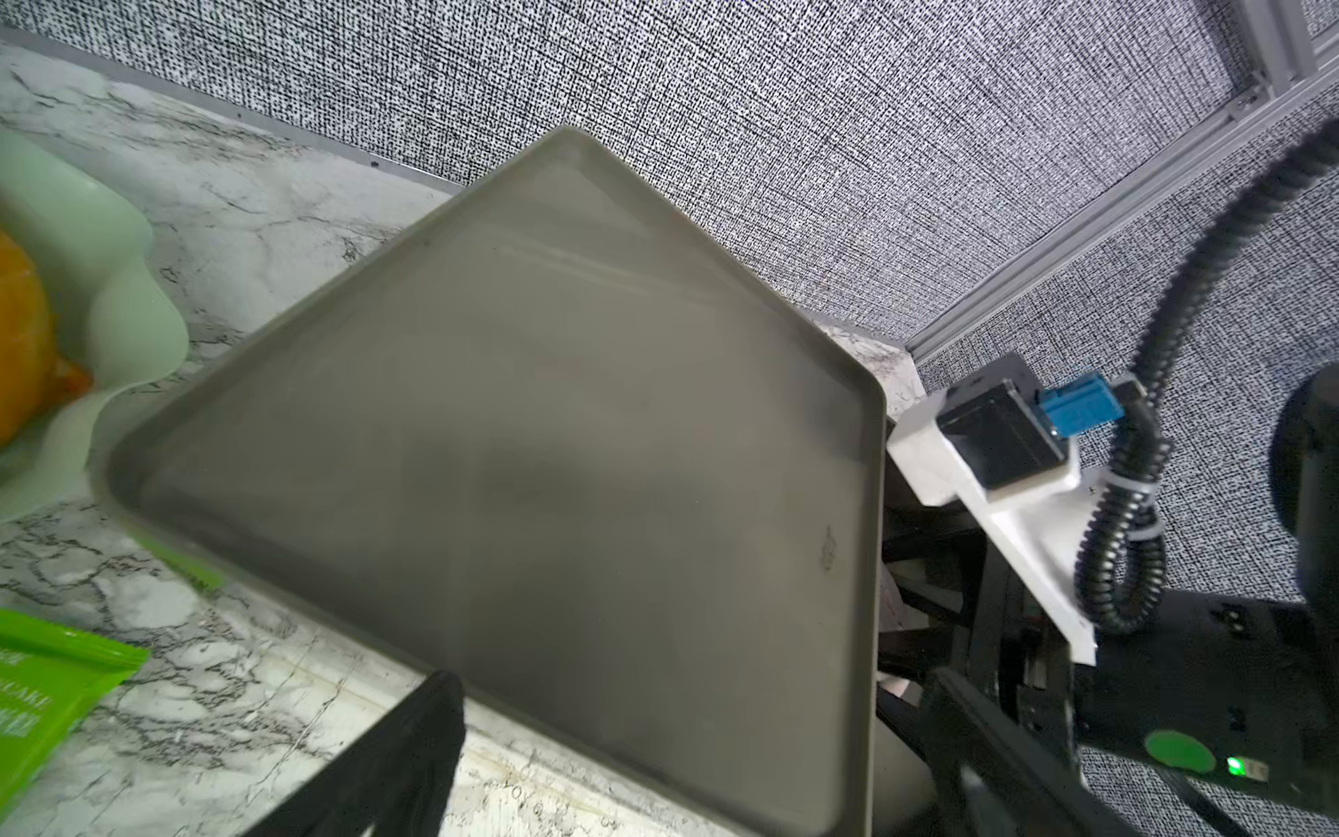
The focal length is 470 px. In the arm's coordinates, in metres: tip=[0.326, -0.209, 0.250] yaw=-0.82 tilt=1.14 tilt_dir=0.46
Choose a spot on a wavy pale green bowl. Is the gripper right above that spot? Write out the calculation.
Wavy pale green bowl: at (132, 312)
Spot straight below the gripper: (605, 700)
Offset right in the picture ≈ -0.196 m
Offset up in the picture ≈ 0.157 m
Picture right, in the arm's axes = (cos(yaw), sin(yaw)) = (cos(-0.82), sin(-0.82)) = (0.682, -0.731)
Picture up, in the arm's axes = (-sin(yaw), cos(yaw)) = (0.731, 0.682)
Move = offset right × picture right + offset up × picture up = -0.196 × (0.682, -0.731) + 0.157 × (0.731, 0.682) = (-0.019, 0.250) m
Goal = tip + move = (0.326, -0.209) + (-0.019, 0.250) = (0.307, 0.041) m
Distance to move = √((-0.019)² + 0.250²) = 0.251 m
Lined up (within 0.02 m)? 0.251 ≥ 0.02, so no
